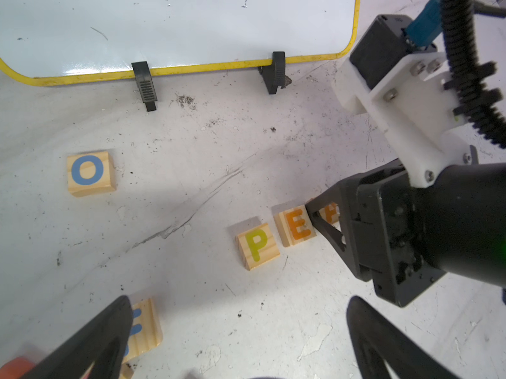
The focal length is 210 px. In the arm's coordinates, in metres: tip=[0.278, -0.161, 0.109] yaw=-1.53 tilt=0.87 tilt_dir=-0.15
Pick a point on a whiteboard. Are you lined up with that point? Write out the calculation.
Whiteboard: pixel (68, 38)
Where the gripper would land if lowered vertically: (218, 295)
Gap right in the image ≈ -0.136 m
Gap up in the image ≈ 0.184 m
Image right, in the arm's axes = (cos(yaw), sin(yaw)) = (cos(-1.53), sin(-1.53)) = (0.041, -0.999)
Image up, in the arm's axes = (-sin(yaw), cos(yaw)) = (0.999, 0.041)
Move = gap right × image right + gap up × image up = -0.136 × (0.041, -0.999) + 0.184 × (0.999, 0.041) = (0.178, 0.143) m
New position = tip + move = (0.278, -0.161) + (0.178, 0.143) = (0.456, -0.018) m
Length of the move = √(0.178² + 0.143²) = 0.228 m
Lined up (within 0.02 m)? 0.228 ≥ 0.02, so no
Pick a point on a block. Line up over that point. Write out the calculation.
Block: pixel (91, 167)
Where the gripper would land if lowered vertically: (218, 295)
Gap right in the image ≈ -0.108 m
Gap up in the image ≈ 0.091 m
Image right, in the arm's axes = (cos(yaw), sin(yaw)) = (cos(-1.53), sin(-1.53)) = (0.041, -0.999)
Image up, in the arm's axes = (-sin(yaw), cos(yaw)) = (0.999, 0.041)
Move = gap right × image right + gap up × image up = -0.108 × (0.041, -0.999) + 0.091 × (0.999, 0.041) = (0.086, 0.112) m
New position = tip + move = (0.278, -0.161) + (0.086, 0.112) = (0.364, -0.049) m
Length of the move = √(0.086² + 0.112²) = 0.141 m
Already lined up (within 0.02 m)? 0.141 ≥ 0.02, so no
